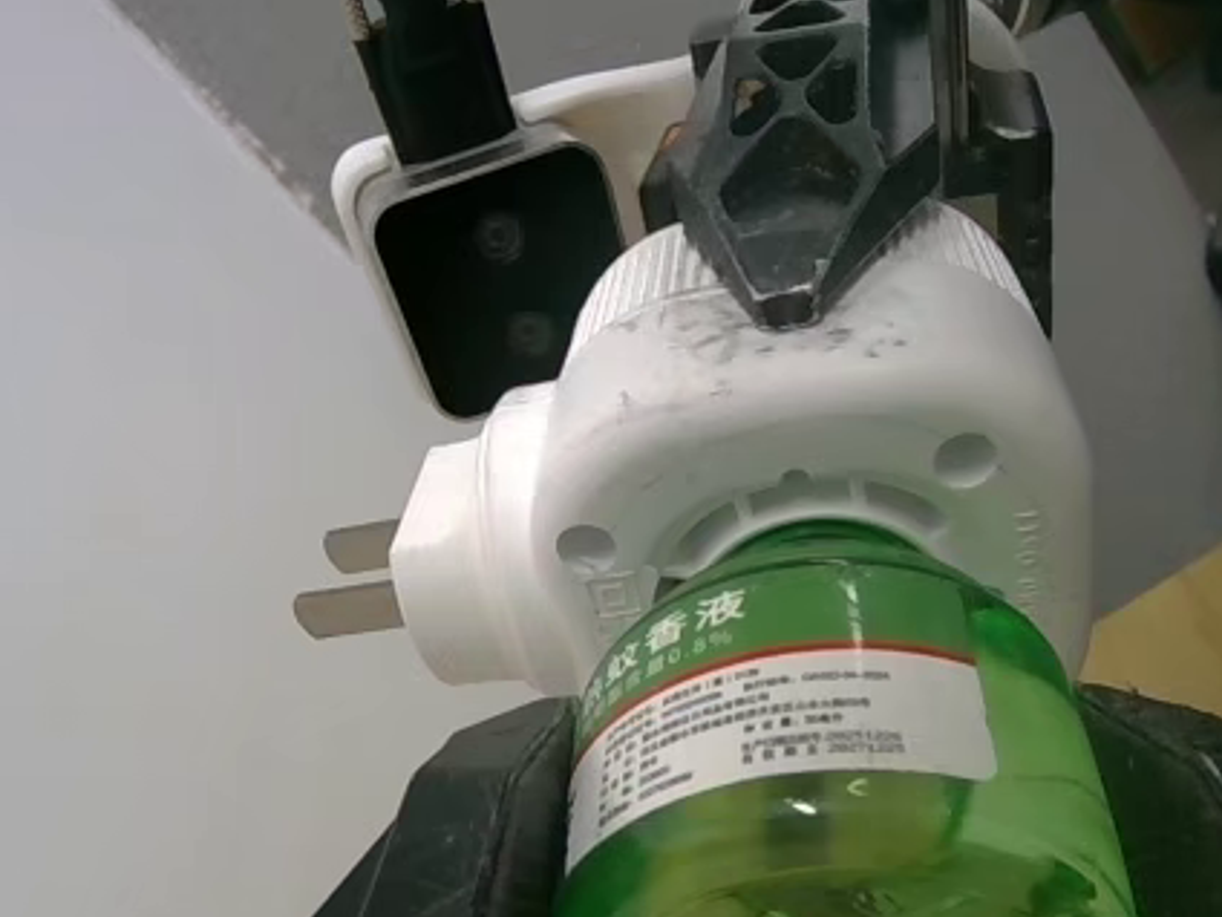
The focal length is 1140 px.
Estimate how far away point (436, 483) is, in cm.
11.9
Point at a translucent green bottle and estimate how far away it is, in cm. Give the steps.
Location: (843, 906)
Edge pixels: (572, 821), (1111, 821)
Size in pixels = 1111 - 572 = 539 px
True size ~ 3.6 cm
Depth = focal length * true size / size in pixels = 1140 * 3.6 / 539 = 7.6 cm
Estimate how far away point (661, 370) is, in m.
0.097
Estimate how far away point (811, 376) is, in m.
0.093
